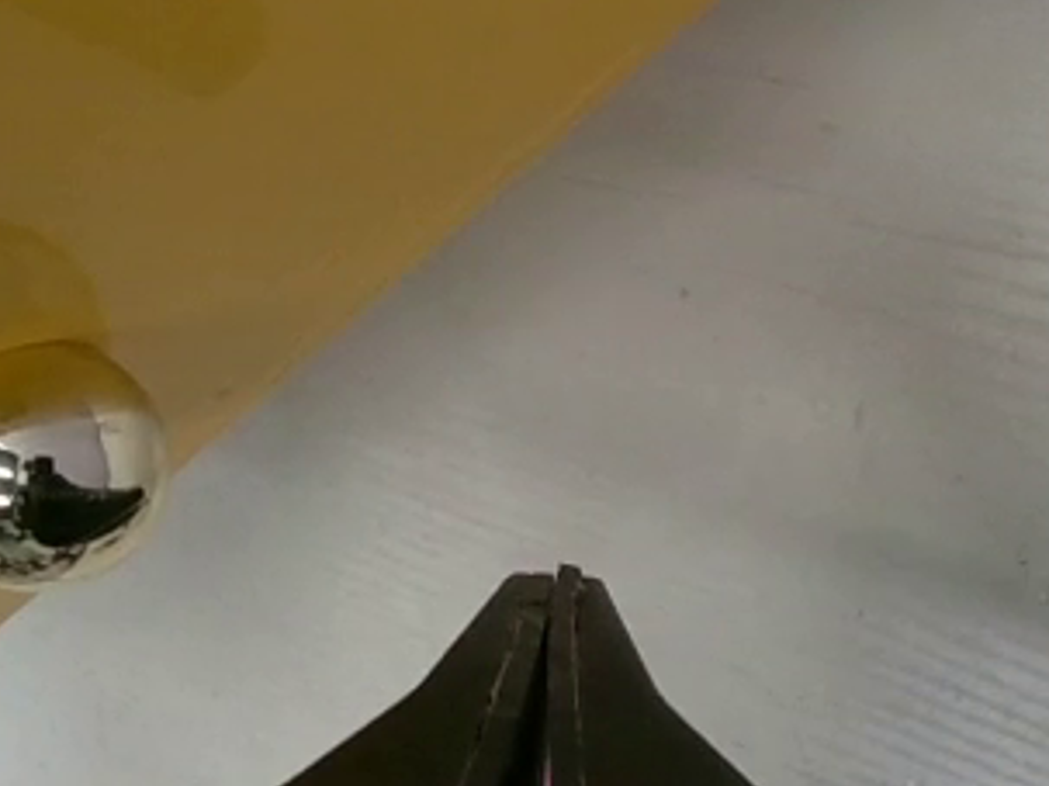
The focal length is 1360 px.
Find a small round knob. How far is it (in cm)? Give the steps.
Location: (36, 458)
Opposite edges: (2, 353), (67, 576)
Size in the image = sqrt((67 - 2)^2 + (576 - 353)^2) = 232 px
Physical size: about 2.1 cm
Distance = focal length * physical size / size in the image = 1360 * 2.1 / 232 = 12.3 cm
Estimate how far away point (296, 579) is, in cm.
28.4
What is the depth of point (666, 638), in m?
0.25
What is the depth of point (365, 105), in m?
0.11
